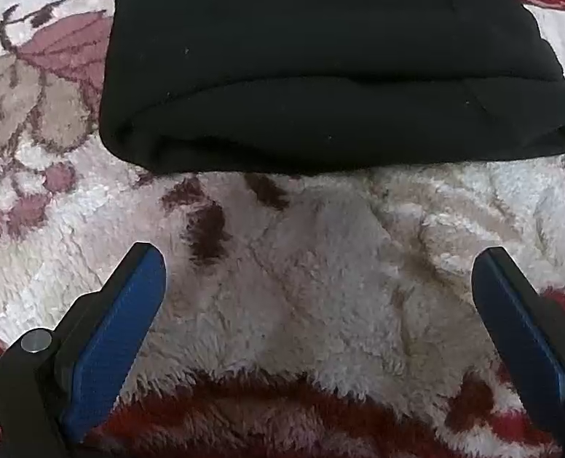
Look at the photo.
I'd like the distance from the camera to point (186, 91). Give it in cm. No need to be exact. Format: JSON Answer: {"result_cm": 14}
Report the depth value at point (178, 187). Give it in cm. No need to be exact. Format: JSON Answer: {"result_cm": 18}
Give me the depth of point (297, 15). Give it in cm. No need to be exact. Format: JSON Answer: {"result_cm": 15}
